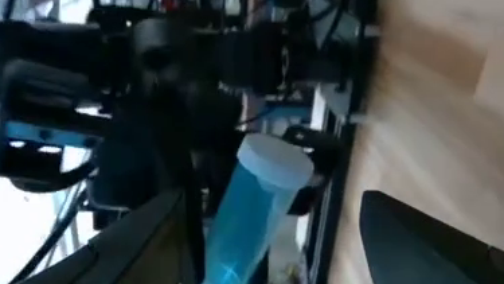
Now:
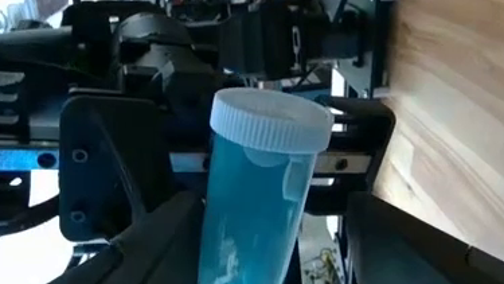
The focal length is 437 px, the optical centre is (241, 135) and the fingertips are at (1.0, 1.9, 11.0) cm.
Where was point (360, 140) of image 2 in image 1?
[321, 165]
